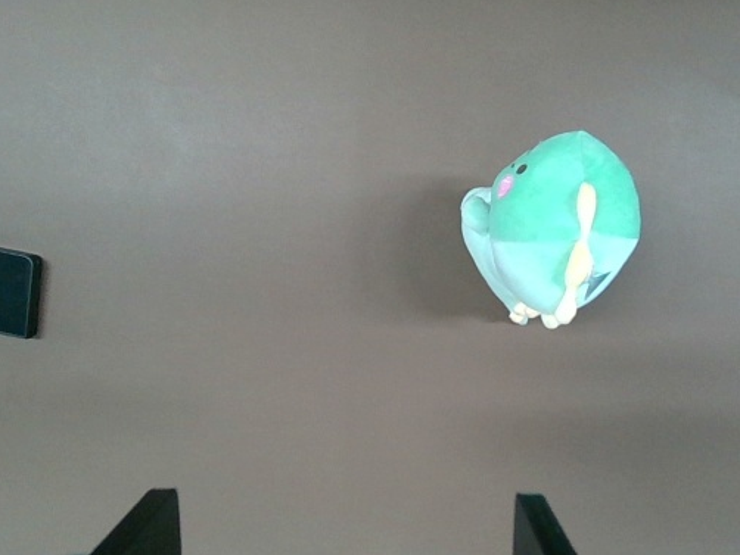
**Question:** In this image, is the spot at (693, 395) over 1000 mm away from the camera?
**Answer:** no

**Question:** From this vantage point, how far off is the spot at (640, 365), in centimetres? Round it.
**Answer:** about 55 cm

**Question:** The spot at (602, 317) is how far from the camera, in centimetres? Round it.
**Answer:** about 55 cm

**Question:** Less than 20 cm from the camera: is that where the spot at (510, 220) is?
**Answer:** no

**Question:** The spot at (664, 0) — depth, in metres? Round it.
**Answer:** about 0.52 m

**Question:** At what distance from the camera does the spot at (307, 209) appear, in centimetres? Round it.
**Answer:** about 56 cm

